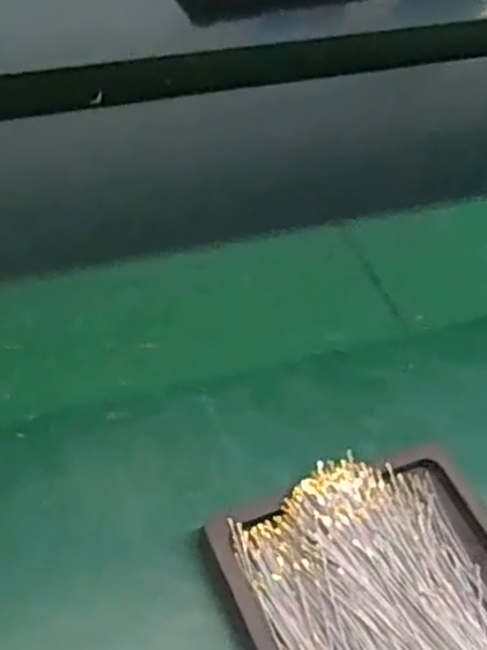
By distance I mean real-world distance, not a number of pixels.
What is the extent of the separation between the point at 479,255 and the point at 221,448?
0.884 feet

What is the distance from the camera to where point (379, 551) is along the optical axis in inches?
16.51

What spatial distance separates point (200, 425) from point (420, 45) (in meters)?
0.46

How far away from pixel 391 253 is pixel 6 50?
46.5 cm

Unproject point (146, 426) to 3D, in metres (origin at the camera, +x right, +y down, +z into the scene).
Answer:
(-0.059, 0.061, 0.470)

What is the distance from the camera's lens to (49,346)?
50.9 centimetres

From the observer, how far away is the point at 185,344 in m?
0.52

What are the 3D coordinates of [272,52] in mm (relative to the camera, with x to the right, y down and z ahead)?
(23, -239, 720)

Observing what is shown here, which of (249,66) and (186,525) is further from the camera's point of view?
(249,66)

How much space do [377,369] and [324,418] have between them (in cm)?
5.8

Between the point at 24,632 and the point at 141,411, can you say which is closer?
the point at 24,632

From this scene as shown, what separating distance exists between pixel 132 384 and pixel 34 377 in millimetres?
62

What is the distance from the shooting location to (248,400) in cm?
49.3

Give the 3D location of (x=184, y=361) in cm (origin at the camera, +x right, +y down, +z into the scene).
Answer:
(-3.9, 2.4, 50.6)

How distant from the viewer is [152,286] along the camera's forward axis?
55.0cm

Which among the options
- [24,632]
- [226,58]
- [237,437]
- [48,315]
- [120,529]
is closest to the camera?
[24,632]

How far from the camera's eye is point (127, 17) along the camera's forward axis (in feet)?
2.94

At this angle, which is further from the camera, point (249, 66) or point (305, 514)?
point (249, 66)

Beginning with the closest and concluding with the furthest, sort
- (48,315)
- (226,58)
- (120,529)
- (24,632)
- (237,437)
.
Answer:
(24,632)
(120,529)
(237,437)
(48,315)
(226,58)

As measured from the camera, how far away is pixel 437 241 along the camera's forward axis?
0.62 metres

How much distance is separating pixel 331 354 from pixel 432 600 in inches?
6.83

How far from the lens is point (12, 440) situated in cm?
45.2

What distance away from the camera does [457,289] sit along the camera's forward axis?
0.60 meters
